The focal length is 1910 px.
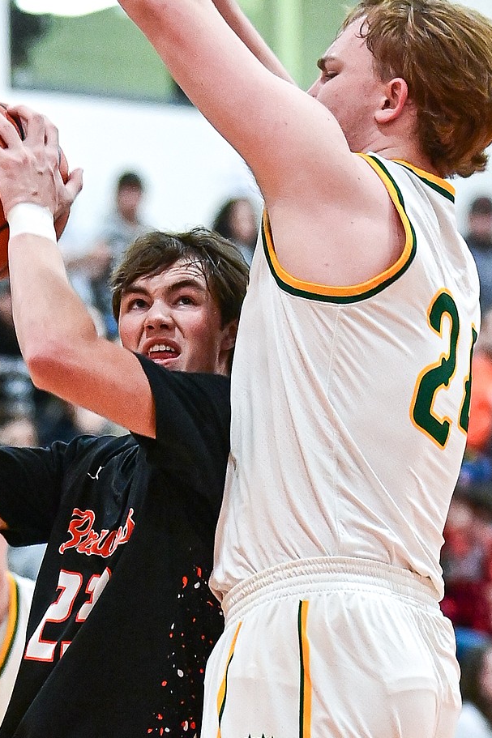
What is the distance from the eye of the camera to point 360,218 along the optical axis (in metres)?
3.30

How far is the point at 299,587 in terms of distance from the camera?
3238 millimetres

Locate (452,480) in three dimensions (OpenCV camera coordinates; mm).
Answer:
(373, 202, 3474)

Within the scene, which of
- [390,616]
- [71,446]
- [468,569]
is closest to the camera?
[390,616]

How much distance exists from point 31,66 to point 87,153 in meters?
0.86

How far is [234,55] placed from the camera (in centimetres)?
334

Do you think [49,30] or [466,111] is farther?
[49,30]

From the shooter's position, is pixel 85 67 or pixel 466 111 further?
pixel 85 67

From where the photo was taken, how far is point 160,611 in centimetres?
358

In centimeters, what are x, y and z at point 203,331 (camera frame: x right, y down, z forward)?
(-8, -7, 382)

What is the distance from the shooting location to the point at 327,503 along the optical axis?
10.7 feet

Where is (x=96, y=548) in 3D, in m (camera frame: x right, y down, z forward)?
(-0.29, 0.35, 3.70)

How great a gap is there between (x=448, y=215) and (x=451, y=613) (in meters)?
8.34

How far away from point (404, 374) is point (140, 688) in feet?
2.58

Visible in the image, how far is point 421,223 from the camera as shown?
133 inches

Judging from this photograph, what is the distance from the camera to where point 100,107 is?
15842mm

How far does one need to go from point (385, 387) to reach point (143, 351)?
0.67 meters

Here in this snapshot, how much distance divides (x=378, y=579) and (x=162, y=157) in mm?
13008

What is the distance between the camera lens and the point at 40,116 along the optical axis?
391cm

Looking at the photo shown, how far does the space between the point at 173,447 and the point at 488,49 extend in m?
0.93

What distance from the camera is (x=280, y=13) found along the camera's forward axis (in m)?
17.0

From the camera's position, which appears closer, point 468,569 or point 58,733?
point 58,733

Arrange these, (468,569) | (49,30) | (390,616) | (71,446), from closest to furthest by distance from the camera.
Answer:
1. (390,616)
2. (71,446)
3. (468,569)
4. (49,30)
